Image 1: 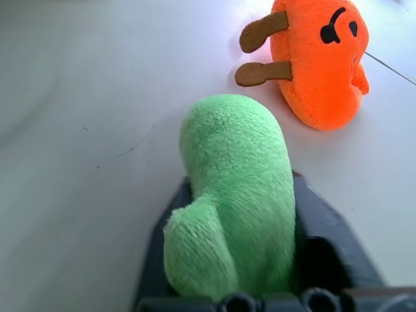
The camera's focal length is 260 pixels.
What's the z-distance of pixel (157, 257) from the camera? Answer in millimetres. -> 61
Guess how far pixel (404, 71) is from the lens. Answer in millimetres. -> 250
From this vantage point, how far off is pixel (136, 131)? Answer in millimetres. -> 130
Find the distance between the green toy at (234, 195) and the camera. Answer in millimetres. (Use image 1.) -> 63
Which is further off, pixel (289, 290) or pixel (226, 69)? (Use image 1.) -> pixel (226, 69)
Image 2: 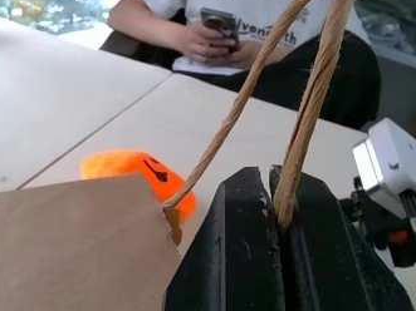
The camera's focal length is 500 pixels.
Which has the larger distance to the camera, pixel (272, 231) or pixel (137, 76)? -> pixel (137, 76)
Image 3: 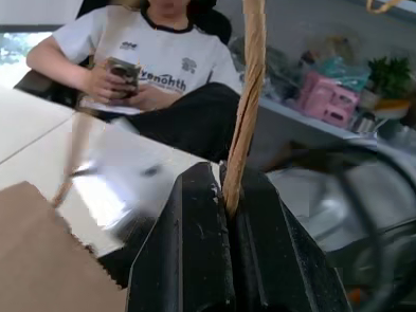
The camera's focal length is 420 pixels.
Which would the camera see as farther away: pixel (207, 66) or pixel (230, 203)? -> pixel (207, 66)
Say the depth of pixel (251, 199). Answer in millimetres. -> 75
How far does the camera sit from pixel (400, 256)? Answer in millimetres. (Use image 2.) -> 295
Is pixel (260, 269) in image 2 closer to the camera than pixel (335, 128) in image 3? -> Yes
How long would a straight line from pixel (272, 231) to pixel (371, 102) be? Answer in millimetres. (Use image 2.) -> 784
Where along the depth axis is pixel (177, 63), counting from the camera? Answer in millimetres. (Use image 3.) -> 1131
